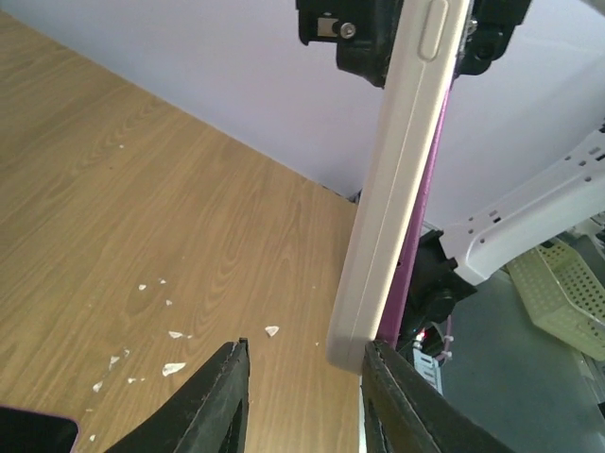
point column 421, row 109 z distance from camera	78 millimetres
the case at pixel column 392, row 217 distance to camera	84 millimetres
point column 160, row 114/point column 551, row 321 closer to camera	point column 160, row 114
point column 594, row 336 z distance from camera	701 millimetres
sensor-to-point column 321, row 211 distance	633 millimetres
point column 72, row 342 depth estimate	317 millimetres
3D distance between the case at pixel column 392, row 217 and point column 594, row 336	844 millimetres
